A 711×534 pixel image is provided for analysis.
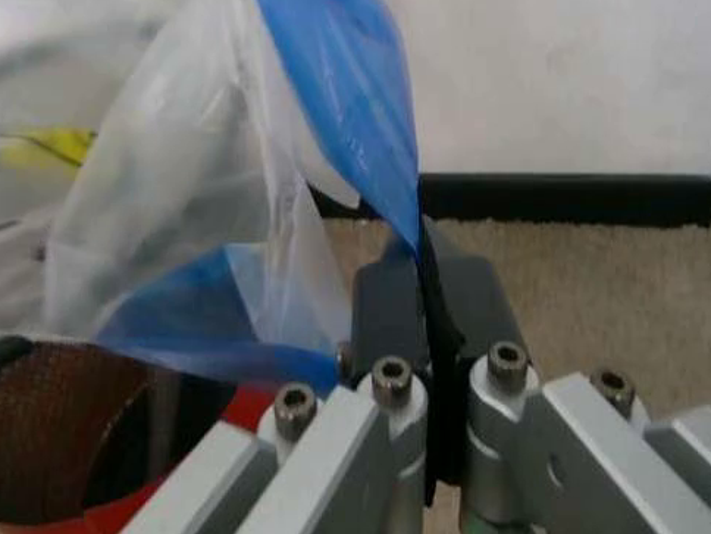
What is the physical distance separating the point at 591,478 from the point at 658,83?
1.617ft

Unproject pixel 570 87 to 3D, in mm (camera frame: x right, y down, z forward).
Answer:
(215, -134, 466)

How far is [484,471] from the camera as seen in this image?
0.09m

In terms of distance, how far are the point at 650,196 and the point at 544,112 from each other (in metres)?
0.15

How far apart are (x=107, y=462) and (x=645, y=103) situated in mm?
508

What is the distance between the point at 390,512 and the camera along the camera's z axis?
87 mm

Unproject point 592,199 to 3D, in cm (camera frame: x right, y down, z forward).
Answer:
(26.6, -5.7, 52.6)

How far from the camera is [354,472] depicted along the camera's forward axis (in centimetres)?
6.9

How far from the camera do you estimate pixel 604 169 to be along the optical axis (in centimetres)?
51.0

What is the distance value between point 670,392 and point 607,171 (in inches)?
7.25

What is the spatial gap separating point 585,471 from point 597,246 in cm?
51.8

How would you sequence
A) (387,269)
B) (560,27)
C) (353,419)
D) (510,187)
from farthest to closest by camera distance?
(510,187)
(560,27)
(387,269)
(353,419)

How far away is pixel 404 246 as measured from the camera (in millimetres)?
120

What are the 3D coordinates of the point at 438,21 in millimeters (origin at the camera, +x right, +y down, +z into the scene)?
(80, -177, 451)

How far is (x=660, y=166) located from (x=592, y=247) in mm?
93

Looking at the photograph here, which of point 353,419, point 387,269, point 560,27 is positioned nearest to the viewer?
point 353,419

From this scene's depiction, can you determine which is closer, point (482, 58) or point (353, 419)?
point (353, 419)

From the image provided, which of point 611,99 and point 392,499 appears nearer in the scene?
point 392,499

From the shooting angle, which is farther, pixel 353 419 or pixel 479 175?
pixel 479 175

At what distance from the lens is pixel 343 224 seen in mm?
590

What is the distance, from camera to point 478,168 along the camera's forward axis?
0.53 meters

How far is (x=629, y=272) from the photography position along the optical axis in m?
0.50

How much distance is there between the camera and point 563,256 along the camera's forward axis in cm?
52.4
